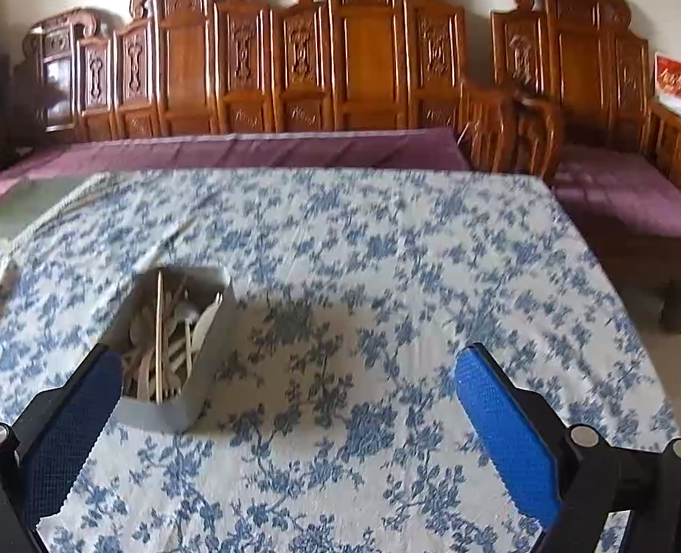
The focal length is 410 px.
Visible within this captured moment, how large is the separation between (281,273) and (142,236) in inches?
10.94

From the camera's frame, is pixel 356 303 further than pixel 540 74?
No

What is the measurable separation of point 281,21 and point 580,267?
4.166 feet

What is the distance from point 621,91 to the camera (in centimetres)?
117.8

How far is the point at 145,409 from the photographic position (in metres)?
0.331

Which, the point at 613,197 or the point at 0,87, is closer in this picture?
the point at 613,197

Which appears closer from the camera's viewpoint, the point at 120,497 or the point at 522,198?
the point at 120,497

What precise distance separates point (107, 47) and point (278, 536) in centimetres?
182.1

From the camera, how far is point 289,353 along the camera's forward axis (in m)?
0.448

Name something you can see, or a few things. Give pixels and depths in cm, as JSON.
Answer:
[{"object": "grey metal tin", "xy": [195, 396], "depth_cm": 36.3}]

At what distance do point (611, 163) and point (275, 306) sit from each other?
1.231 metres

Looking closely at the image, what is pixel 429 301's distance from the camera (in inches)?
20.21

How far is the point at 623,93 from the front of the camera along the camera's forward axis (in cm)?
118.0

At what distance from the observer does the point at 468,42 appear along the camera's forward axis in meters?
1.260

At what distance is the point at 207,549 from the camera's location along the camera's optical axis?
0.268 meters

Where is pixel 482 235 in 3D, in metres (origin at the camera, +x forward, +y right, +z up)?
(0.630, 0.228, 0.061)

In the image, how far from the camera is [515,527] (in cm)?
27.8

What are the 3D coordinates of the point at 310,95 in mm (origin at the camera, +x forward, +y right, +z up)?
(1353, -97, 637)
